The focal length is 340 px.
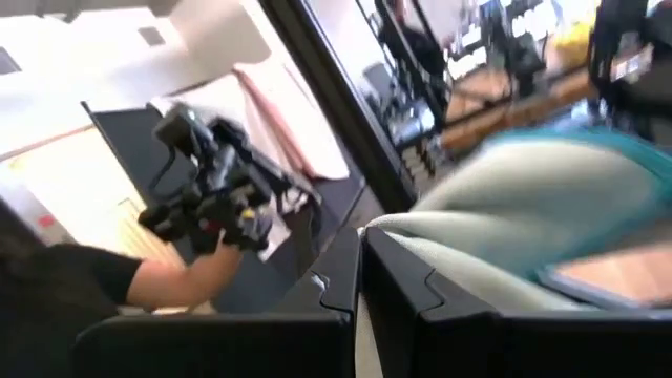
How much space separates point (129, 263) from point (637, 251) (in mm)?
840

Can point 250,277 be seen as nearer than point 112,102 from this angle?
Yes

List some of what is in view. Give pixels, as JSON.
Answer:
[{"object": "cloth", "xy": [462, 231]}]

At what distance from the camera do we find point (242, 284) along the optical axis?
2.242m

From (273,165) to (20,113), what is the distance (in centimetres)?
277.8

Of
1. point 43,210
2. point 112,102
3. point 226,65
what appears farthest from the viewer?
point 226,65

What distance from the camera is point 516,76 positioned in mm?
1413

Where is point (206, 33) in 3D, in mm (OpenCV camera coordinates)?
(-1342, -1625, 3569)

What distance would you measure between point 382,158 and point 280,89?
10.165 ft

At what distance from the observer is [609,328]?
0.113 feet

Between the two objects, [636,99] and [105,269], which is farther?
[105,269]

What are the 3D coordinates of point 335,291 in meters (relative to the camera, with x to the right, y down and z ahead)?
(0.000, 0.020, 0.065)

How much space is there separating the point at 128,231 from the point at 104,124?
1307mm

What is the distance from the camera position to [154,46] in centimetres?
339.2

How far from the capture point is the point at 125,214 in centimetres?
260.0

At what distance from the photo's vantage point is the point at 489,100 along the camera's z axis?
1.466 metres

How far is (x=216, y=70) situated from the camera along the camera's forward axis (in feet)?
12.106

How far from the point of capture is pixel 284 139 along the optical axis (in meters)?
3.213
